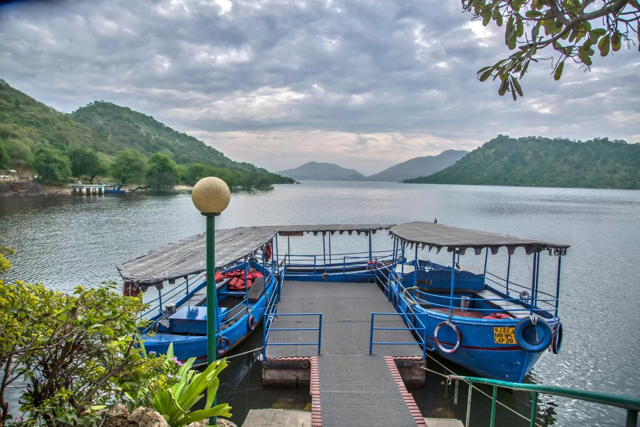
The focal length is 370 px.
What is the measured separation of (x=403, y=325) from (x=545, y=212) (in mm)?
60314

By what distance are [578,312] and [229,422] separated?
17949mm

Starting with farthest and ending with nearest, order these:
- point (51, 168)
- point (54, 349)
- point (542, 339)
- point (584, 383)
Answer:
1. point (51, 168)
2. point (584, 383)
3. point (542, 339)
4. point (54, 349)

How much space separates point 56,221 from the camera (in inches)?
1543

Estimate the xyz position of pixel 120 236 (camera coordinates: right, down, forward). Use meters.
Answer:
(-18.12, 2.09, 33.44)

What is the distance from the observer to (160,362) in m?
4.07

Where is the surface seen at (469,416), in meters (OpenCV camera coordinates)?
(2.92, 3.98, 7.20)

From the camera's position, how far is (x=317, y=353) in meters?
9.52

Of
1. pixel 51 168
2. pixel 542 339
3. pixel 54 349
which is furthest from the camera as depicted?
pixel 51 168

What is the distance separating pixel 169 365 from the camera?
471cm

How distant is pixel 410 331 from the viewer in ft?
37.2

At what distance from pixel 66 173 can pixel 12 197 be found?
1368 centimetres

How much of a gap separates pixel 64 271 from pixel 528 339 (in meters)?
24.0

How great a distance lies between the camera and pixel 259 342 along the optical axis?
14.1 metres

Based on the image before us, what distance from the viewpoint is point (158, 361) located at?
405 cm

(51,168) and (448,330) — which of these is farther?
(51,168)

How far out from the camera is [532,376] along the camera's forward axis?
11.9 m

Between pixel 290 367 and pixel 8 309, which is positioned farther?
pixel 290 367

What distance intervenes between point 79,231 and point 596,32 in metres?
40.7

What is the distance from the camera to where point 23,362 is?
3156 mm

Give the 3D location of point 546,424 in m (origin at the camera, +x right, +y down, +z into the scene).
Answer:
(6.01, 5.58, 9.74)

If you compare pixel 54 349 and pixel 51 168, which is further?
pixel 51 168

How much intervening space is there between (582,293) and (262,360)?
1862cm
